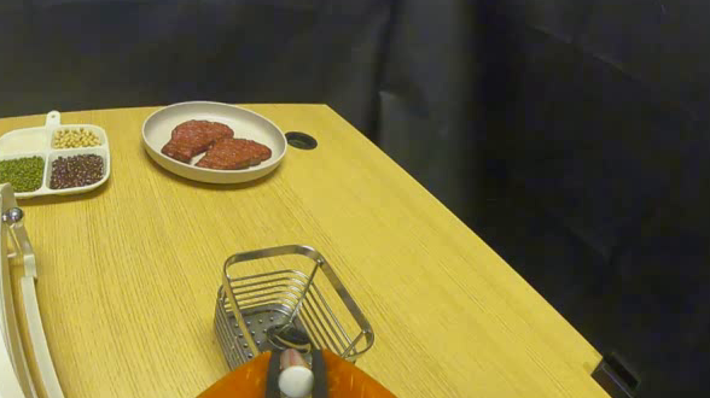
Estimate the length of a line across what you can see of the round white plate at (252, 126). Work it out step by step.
True size ≈ 21.2 cm
Opposite edges: (143, 133), (285, 151)
Size in pixels = √((285 - 143)² + (151 - 133)²) = 143 px
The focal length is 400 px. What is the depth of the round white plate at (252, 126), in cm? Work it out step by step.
Depth = focal length × true size / size in pixels = 400 × 21.2 / 143 = 59.3 cm
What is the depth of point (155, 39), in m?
0.679
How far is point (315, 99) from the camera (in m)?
1.002
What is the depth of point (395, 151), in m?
1.115
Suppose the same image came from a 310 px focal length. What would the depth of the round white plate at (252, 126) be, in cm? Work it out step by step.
Depth = focal length × true size / size in pixels = 310 × 21.2 / 143 = 46.0 cm
